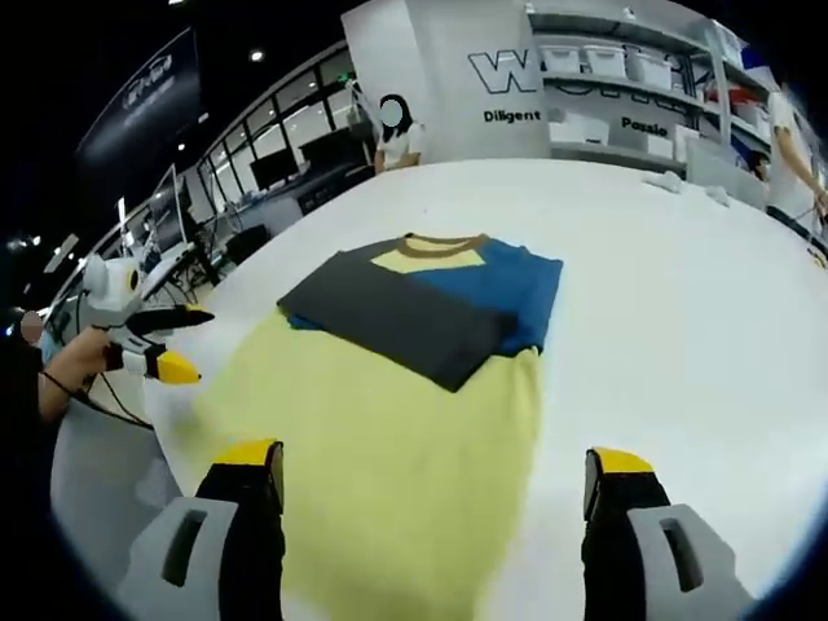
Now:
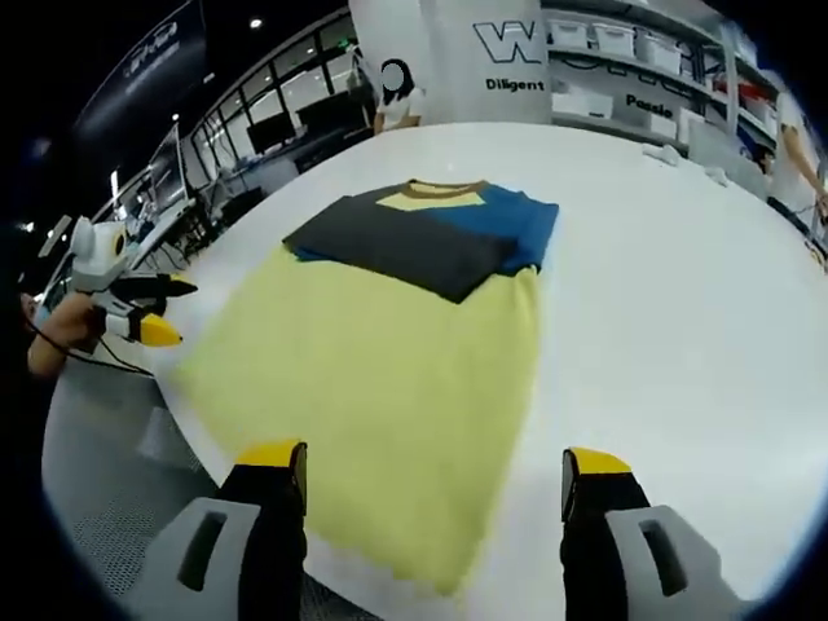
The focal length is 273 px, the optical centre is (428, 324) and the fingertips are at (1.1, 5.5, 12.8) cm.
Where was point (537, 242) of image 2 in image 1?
[539, 316]
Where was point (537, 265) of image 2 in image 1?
[539, 346]
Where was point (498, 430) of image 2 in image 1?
[493, 530]
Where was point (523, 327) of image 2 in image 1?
[522, 418]
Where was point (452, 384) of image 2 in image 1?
[448, 485]
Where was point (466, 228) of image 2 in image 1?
[464, 298]
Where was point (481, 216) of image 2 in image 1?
[480, 282]
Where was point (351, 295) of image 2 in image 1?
[344, 377]
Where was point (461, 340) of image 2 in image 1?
[457, 436]
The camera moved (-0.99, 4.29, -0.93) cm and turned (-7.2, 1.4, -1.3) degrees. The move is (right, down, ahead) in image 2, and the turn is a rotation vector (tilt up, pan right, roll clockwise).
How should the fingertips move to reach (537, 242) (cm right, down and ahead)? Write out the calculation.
Match in image 1: (539, 316)
Lens distortion: too large to triangulate
Estimated depth ≈ 24.3 cm
Right of the camera ≈ 10.6 cm
Down from the camera ≈ -8.0 cm
Offset = (right, down, depth) - fingertips = (10.6, -8.0, 24.3) - (1.1, 5.5, 12.8) = (9.5, -13.5, 11.5) cm
Between the fingers? no
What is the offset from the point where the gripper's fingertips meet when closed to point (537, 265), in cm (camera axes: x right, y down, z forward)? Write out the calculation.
Match in image 1: (539, 346)
Lens distortion: too large to triangulate
Estimated depth ≈ 21.7 cm
Right of the camera ≈ 9.3 cm
Down from the camera ≈ -5.0 cm
Offset = (right, down, depth) - fingertips = (9.3, -5.0, 21.7) - (1.1, 5.5, 12.8) = (8.2, -10.5, 8.9) cm
Between the fingers? no
